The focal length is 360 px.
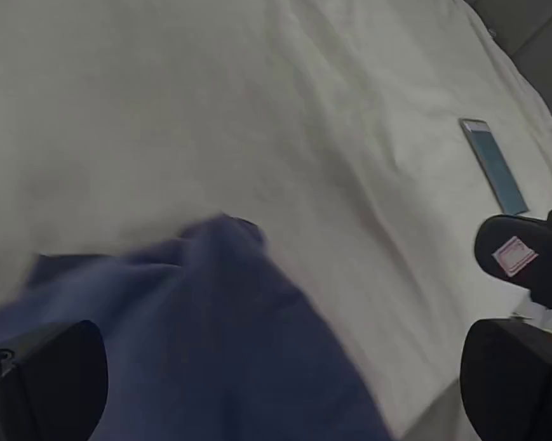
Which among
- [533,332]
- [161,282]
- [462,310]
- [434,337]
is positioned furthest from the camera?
[462,310]

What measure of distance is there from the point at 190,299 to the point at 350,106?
10.20 inches

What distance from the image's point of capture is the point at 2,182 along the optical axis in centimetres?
18.9

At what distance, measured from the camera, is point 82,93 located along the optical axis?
0.236m

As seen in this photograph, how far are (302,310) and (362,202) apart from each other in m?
0.122

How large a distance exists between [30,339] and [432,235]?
13.64 inches

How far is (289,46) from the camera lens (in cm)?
36.0

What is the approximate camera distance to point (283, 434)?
0.204 m

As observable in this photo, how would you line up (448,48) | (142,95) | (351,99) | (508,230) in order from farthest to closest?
(448,48) > (351,99) > (142,95) > (508,230)

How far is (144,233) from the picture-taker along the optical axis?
8.82 inches

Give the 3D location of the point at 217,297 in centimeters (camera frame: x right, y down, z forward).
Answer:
(-3.6, 4.9, 22.4)

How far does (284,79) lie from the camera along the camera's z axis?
0.337 metres

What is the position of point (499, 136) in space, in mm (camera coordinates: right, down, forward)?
(373, -129, 515)

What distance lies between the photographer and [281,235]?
0.270m

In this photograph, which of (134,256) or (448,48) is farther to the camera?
(448,48)

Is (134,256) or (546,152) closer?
(134,256)

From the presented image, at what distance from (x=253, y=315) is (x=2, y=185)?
18.2 cm

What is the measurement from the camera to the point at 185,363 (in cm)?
20.1

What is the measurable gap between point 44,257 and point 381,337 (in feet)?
0.808

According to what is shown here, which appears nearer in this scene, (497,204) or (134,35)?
(134,35)

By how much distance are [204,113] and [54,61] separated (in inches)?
5.23

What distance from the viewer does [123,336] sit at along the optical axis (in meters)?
0.191

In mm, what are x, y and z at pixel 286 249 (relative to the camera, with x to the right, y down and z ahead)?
(7, 22, 267)
